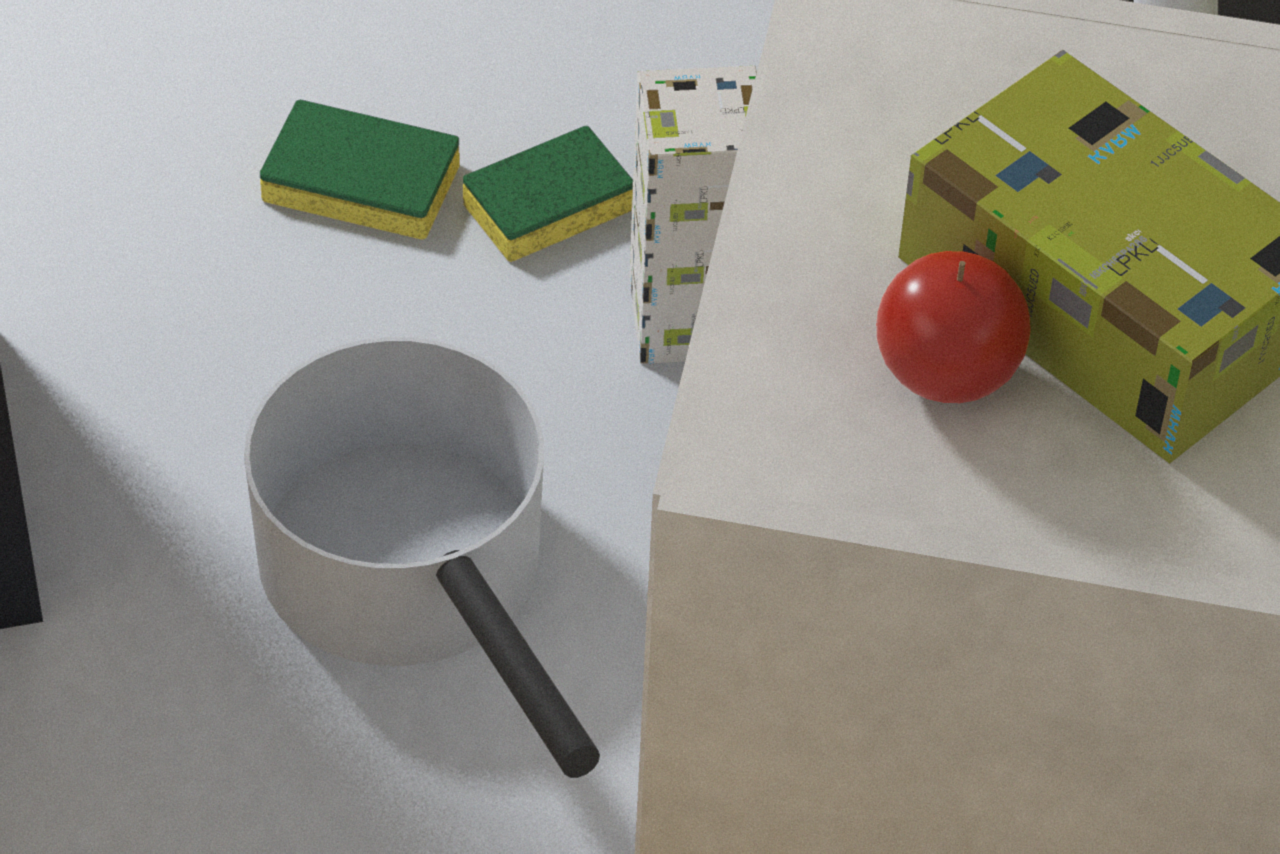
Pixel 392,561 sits 2.1 m from the camera.
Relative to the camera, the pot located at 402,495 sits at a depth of 2.1 m.
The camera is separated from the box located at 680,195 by 2.1 m.
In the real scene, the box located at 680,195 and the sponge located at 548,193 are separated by 0.2 m, point to point.
